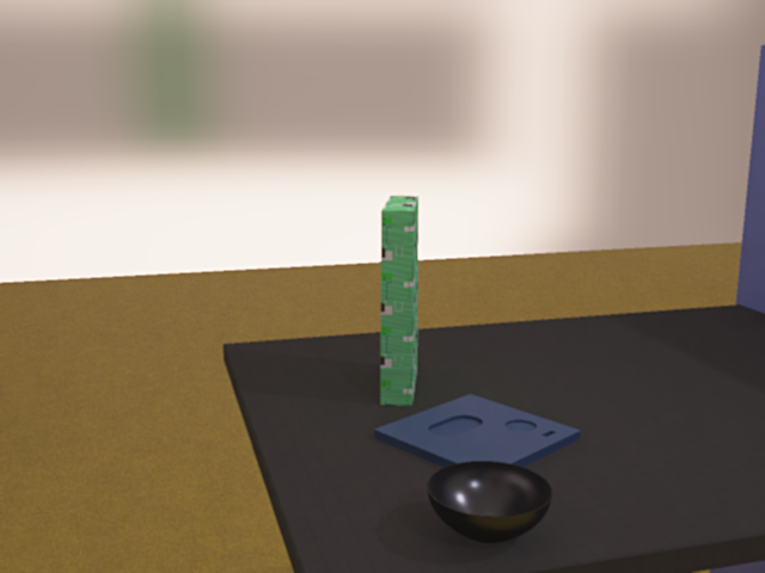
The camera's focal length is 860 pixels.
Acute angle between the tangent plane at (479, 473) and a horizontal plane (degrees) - 70°
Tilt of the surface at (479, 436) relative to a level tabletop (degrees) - 0°
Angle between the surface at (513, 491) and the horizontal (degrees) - 52°
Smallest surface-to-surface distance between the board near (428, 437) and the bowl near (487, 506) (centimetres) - 4.8cm
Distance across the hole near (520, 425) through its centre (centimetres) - 3.7cm
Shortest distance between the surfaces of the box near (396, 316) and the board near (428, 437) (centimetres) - 4.2cm
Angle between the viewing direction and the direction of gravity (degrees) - 77°
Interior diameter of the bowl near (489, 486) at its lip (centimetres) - 11.0cm
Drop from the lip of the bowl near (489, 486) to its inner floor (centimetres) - 4.1cm
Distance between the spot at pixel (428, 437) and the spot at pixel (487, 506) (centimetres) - 16.7cm
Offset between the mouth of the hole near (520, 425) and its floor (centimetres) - 0.3cm
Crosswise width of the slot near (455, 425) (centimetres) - 4.1cm
